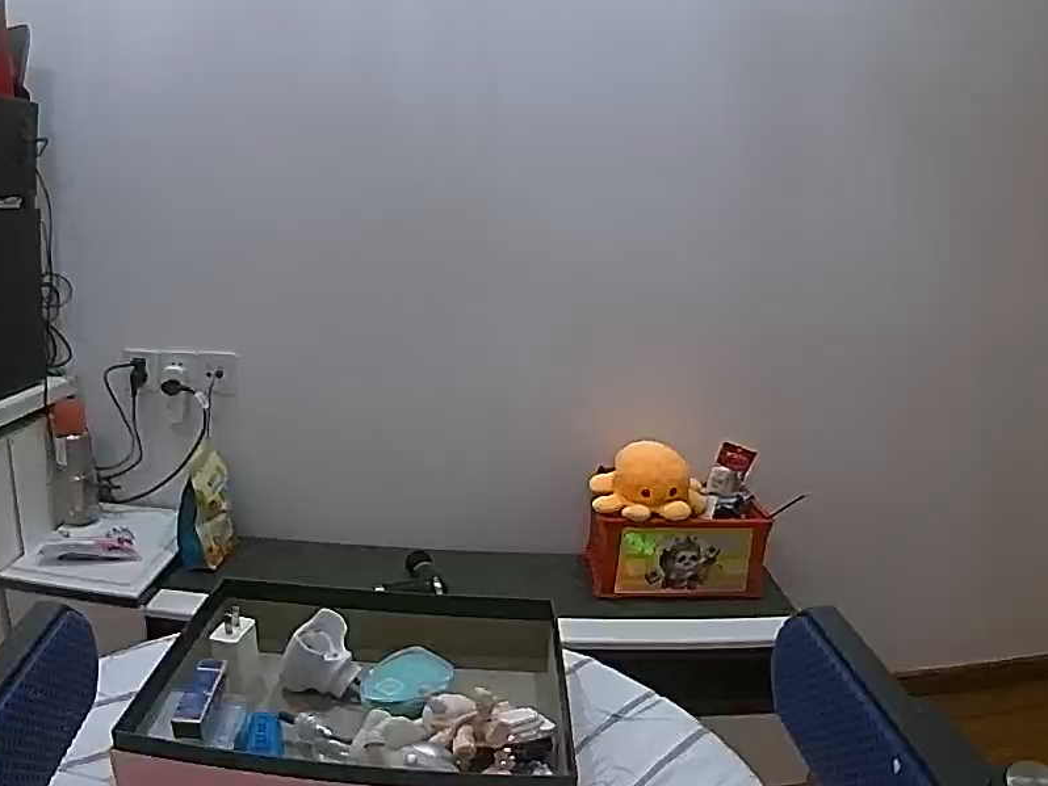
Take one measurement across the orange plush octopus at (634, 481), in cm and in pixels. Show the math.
Physical span ≈ 19.9 cm
Edge pixels: (590, 483), (696, 479)
Span in the image = √((696 − 590)² + (483 − 479)²) = 106 px
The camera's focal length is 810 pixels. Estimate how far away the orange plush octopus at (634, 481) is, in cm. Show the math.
Depth = focal length × physical span ÷ span in the image = 810 × 19.9 ÷ 106 = 152.1 cm
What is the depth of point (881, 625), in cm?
162.9
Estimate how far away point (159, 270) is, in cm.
159.8
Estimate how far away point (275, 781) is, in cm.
42.5
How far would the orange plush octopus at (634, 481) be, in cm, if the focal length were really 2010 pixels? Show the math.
Depth = focal length × physical span ÷ span in the image = 2010 × 19.9 ÷ 106 = 377.3 cm
